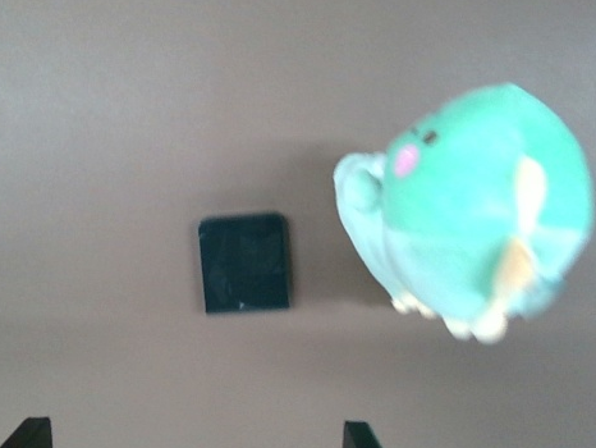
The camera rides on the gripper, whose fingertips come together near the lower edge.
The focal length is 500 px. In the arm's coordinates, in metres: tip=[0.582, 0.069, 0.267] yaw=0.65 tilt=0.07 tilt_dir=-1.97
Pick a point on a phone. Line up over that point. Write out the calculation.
Phone: pixel (244, 264)
Spot straight below the gripper: (237, 277)
Gap right in the picture ≈ 0.006 m
Gap up in the picture ≈ 0.011 m
Picture right, in the arm's axes = (cos(yaw), sin(yaw)) = (cos(0.65), sin(0.65)) = (0.796, 0.605)
Picture up, in the arm's axes = (-sin(yaw), cos(yaw)) = (-0.605, 0.796)
Move = gap right · picture right + gap up · picture up = 0.006 · (0.796, 0.605) + 0.011 · (-0.605, 0.796) = (-0.002, 0.012) m
Target = tip + move = (0.582, 0.069) + (-0.002, 0.012) = (0.580, 0.081) m
Distance to move = √((-0.002)² + 0.012²) = 0.012 m
Lined up already (within 0.02 m)? 0.012 < 0.02, so yes
